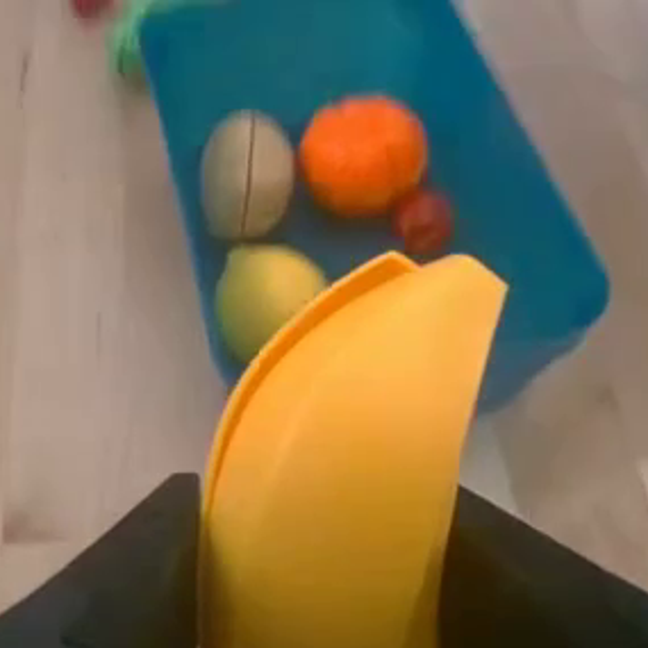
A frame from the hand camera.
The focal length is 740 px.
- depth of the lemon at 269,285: 26.8 centimeters
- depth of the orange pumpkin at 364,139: 30.0 centimeters
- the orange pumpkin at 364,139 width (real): 5.1 centimeters
